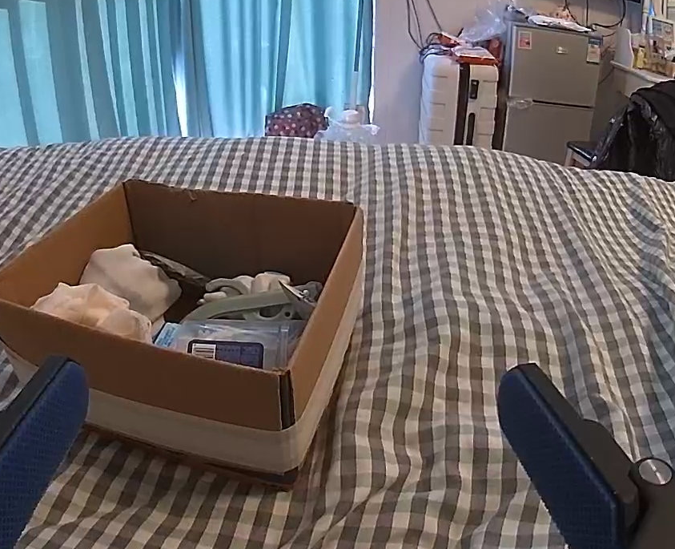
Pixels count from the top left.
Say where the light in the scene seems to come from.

Daylight through the curtains

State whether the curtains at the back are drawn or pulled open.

Mostly drawn

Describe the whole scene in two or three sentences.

A cardboard container holding crumpled pale cloth-like items, a clear plastic package and a pale green tool-like object sits on a bed with a checkered cover. Two dark blue gripper fingers reach in from the lower corners. Behind the bed are teal curtains, a white suitcase, a small grey fridge and some clutter.

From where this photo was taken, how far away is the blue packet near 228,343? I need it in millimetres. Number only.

308

